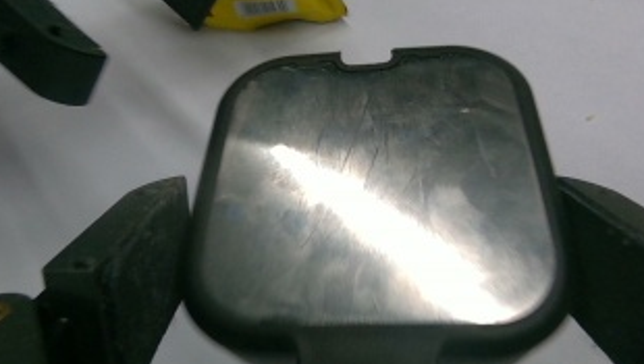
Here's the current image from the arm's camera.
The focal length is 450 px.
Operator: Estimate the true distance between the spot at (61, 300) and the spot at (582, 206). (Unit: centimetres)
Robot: That's roughly 8.4cm.
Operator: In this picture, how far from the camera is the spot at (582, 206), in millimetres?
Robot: 78mm, roughly.
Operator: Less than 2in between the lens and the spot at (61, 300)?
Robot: No
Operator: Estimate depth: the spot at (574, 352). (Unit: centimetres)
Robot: Roughly 14.7cm.
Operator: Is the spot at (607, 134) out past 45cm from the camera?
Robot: No
